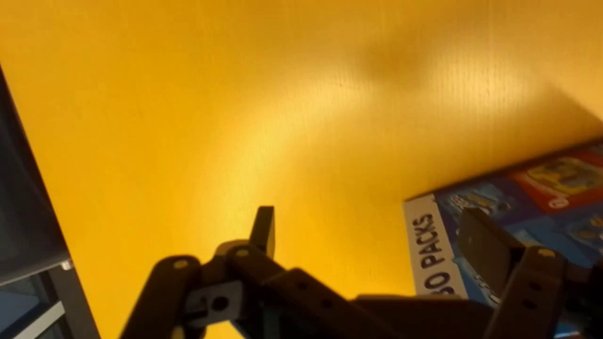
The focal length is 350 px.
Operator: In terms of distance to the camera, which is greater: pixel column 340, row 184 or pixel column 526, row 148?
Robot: Pixel column 340, row 184 is the more distant one.
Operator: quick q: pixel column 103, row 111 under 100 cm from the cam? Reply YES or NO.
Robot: YES.
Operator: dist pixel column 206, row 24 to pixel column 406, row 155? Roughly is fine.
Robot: Somewhere around 29 cm.
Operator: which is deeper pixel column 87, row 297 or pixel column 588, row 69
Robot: I think pixel column 87, row 297.
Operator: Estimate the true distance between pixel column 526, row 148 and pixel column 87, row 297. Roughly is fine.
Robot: Just about 79 cm.
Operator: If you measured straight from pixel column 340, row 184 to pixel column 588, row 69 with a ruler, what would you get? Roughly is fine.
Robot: It's about 29 cm.
